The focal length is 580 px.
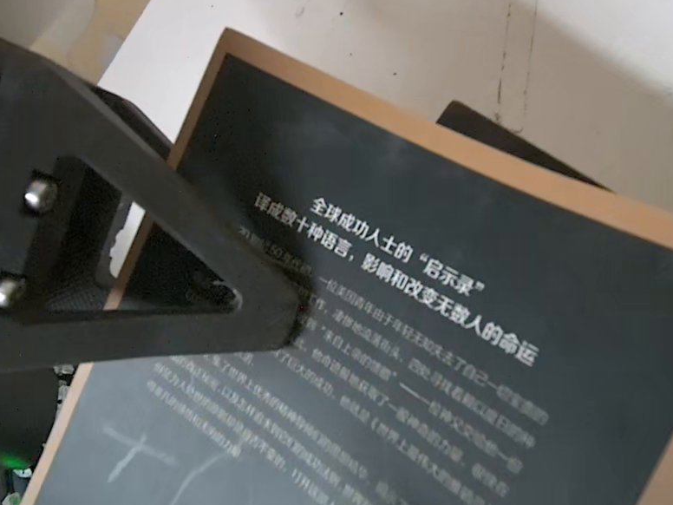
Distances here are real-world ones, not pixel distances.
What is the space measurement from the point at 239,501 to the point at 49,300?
6.5cm

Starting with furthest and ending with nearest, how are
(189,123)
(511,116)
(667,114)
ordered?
(511,116)
(667,114)
(189,123)

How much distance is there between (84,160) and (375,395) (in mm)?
81

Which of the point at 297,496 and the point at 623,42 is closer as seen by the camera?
the point at 297,496

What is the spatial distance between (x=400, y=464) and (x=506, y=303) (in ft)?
0.128

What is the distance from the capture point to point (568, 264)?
115 millimetres

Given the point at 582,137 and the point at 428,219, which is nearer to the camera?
the point at 428,219

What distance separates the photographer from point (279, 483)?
13.6 centimetres

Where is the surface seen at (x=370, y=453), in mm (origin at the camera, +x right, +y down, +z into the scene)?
(8, 41, 127)

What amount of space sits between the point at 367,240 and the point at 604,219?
0.166 feet

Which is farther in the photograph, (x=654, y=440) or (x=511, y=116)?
(x=511, y=116)

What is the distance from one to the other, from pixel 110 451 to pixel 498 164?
0.412 feet

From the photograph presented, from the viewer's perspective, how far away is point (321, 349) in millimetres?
138

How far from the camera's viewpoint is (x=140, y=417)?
0.520ft

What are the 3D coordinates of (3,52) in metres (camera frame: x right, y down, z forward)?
(-0.070, -0.039, 0.123)

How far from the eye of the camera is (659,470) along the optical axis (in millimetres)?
100

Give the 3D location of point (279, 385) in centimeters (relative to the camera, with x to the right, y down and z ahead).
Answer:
(-1.4, 3.0, 14.1)

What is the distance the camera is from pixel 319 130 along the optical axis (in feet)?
0.490

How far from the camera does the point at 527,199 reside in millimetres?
122

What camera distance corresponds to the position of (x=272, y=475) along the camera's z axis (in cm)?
13.7

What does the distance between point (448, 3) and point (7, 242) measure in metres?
0.214

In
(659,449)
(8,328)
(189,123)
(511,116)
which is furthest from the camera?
(511,116)

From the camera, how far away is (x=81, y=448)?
0.167m
